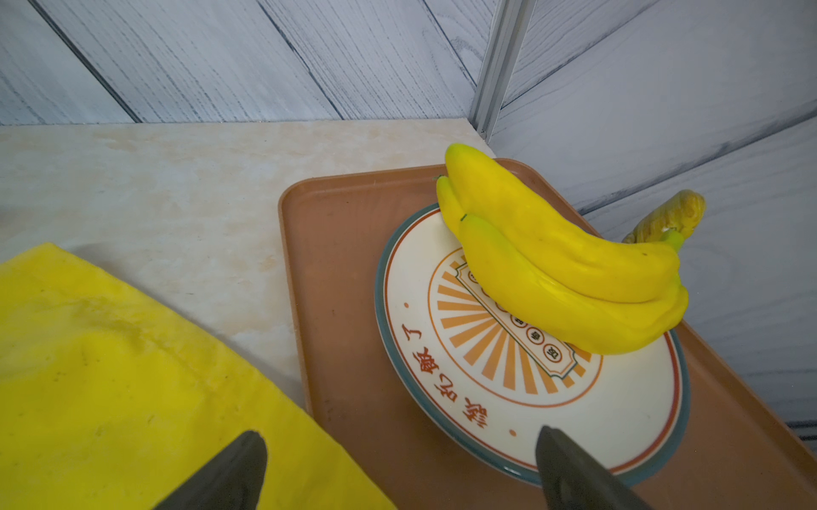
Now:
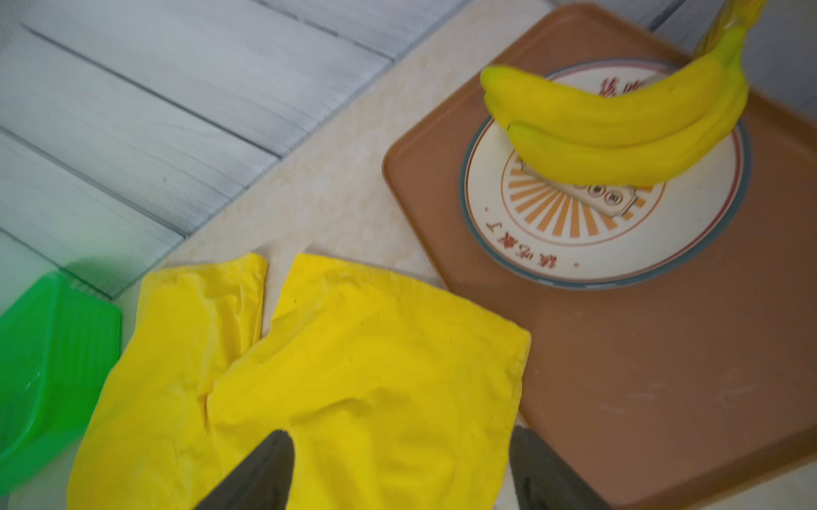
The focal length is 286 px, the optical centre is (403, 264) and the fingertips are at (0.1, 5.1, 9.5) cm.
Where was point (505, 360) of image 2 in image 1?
out of view
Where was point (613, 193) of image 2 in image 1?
[552, 346]
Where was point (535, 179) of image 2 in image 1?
[470, 294]
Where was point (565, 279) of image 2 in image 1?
[496, 450]
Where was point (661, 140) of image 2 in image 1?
[624, 304]
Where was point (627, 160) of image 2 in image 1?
[592, 312]
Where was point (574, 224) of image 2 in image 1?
[509, 369]
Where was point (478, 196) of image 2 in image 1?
[399, 286]
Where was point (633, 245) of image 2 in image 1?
[577, 425]
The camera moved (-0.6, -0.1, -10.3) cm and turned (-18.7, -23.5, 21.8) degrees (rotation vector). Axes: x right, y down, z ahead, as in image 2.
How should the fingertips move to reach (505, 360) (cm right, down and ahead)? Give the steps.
In image 1: out of view, so can't triangulate
Estimated depth ≈ 23.4 cm
Right of the camera ≈ 8.3 cm
Down from the camera ≈ 7.3 cm
From the fingertips = (right, down, depth) − fingertips = (8.3, 7.3, 23.4) − (0.1, 5.1, 9.5) = (8.2, 2.2, 13.9) cm
Between the fingers? no
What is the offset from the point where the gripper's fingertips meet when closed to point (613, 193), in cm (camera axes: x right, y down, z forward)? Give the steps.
In image 1: (552, 346)
Lens distortion: small
With the camera's turn undone = (552, 346) rotated by (18.7, 23.5, -21.8) degrees = (763, 151)
Shift in x = 763 − 613 = 150 px
Pixels from centre = 763 − 403 = 360 px
Depth = (focal length × move right − pixels from centre × move ahead) ÷ shift = (286 × (-0.6) − 360 × (-10.3)) ÷ 150 = (-171.6 − (-3708)) ÷ 150 = 3536.4 ÷ 150 = 23.6 cm
Right of the camera ≈ 17.3 cm
Down from the camera ≈ -5.5 cm
From the fingertips = (right, down, depth) − fingertips = (17.3, -5.5, 23.6) − (0.1, 5.1, 9.5) = (17.2, -10.6, 14.1) cm
Between the fingers? no
